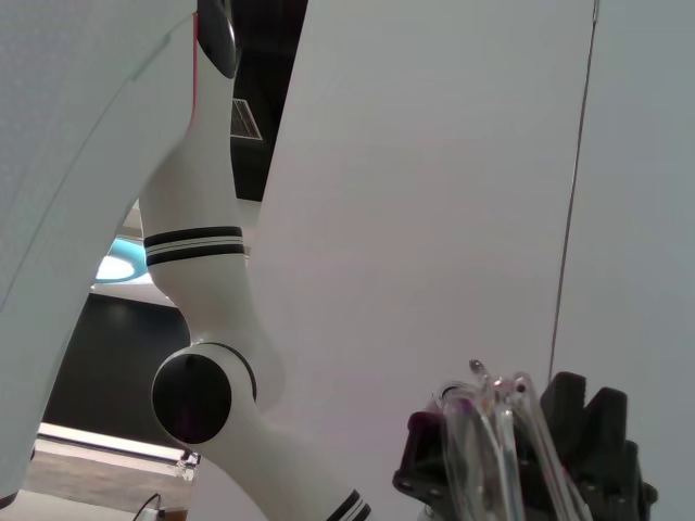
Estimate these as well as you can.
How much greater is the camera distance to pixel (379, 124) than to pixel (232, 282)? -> approx. 407 millimeters
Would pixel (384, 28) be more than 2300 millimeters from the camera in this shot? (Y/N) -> N
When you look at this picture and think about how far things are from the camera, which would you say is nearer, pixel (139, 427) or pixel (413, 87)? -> pixel (413, 87)
